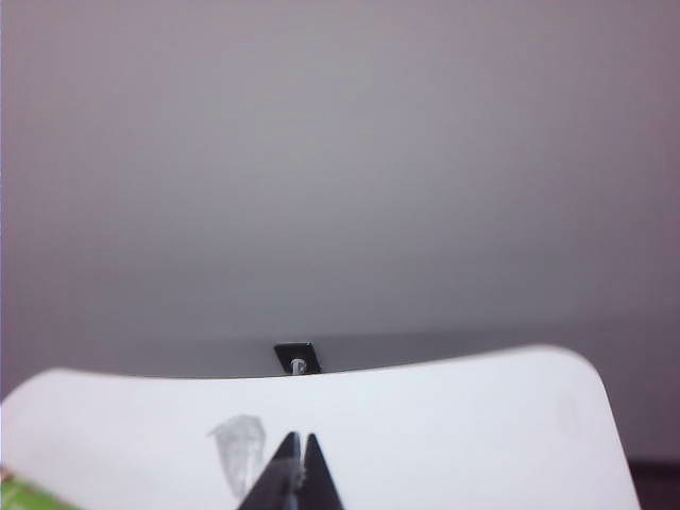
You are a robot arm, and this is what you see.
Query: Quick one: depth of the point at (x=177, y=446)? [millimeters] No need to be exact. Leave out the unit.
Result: 503
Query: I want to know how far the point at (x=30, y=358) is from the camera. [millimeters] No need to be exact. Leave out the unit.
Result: 1224
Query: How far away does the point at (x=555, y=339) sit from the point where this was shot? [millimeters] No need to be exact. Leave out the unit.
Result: 861
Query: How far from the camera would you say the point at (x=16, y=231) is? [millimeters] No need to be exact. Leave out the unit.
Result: 960
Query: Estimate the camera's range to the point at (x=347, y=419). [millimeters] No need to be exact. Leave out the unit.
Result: 478
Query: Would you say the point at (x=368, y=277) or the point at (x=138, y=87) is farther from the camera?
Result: point at (x=368, y=277)
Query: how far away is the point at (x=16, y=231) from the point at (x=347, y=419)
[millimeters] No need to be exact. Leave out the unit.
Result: 838
